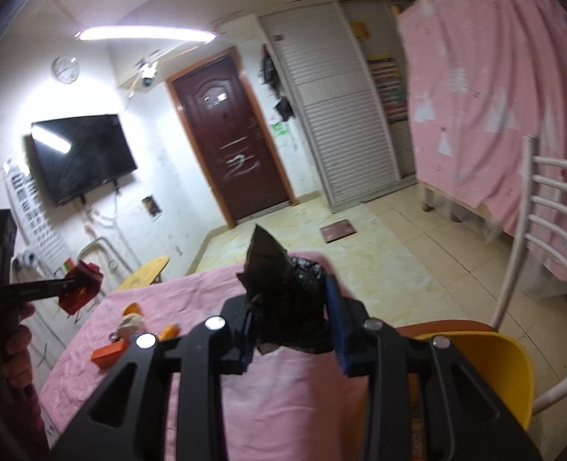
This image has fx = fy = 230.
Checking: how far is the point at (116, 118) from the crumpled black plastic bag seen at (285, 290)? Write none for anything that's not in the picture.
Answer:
2085 millimeters
